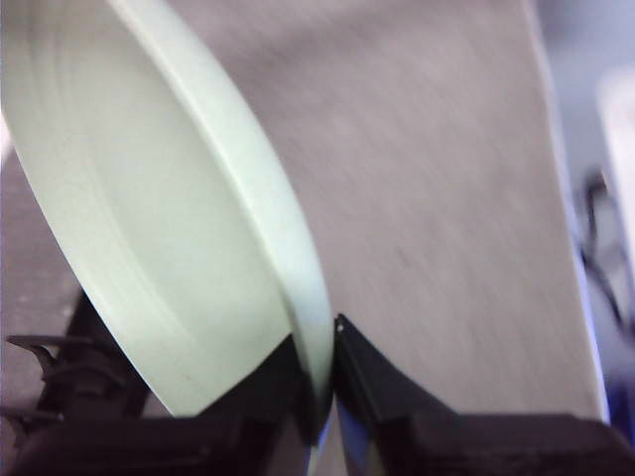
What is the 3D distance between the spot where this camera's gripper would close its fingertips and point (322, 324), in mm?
26

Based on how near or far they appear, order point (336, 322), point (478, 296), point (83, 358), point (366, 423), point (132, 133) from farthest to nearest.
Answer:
point (83, 358) → point (478, 296) → point (132, 133) → point (336, 322) → point (366, 423)

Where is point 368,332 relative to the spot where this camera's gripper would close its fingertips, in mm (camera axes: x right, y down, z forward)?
(34, 46, 238)

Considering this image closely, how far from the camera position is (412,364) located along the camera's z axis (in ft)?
1.107

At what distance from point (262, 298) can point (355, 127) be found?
353 mm

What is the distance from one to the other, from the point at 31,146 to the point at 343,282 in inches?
10.39

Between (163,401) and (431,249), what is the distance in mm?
250

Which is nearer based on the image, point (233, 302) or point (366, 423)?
point (366, 423)

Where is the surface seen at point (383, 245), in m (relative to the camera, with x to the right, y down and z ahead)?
(0.051, 0.006, 0.394)

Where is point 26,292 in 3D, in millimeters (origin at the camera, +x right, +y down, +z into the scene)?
(-363, 65, 550)

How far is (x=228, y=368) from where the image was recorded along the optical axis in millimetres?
177

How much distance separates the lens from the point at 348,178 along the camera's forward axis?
1.455 feet

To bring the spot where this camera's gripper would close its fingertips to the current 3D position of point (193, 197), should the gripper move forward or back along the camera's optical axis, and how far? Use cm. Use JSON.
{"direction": "forward", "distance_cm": 2.5}

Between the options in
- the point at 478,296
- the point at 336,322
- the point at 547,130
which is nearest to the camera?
the point at 336,322

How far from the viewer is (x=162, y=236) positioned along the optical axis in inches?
6.77

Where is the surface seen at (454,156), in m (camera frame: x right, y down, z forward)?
(0.117, -0.075, 0.408)

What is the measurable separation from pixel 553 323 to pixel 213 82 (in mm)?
309

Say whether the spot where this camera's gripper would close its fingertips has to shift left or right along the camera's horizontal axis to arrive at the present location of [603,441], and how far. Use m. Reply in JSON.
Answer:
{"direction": "right", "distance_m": 0.032}

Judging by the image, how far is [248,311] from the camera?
6.21 inches

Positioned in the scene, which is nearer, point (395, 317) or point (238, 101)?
point (238, 101)

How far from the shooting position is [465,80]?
1.448 ft

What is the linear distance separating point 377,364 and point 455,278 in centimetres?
27.3

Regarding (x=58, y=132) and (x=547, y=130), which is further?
(x=547, y=130)

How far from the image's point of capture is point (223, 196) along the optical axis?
0.453ft

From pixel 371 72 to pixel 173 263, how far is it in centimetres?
39.0

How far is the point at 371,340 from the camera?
357 mm

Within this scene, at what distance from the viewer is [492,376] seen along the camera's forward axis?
31.4 centimetres
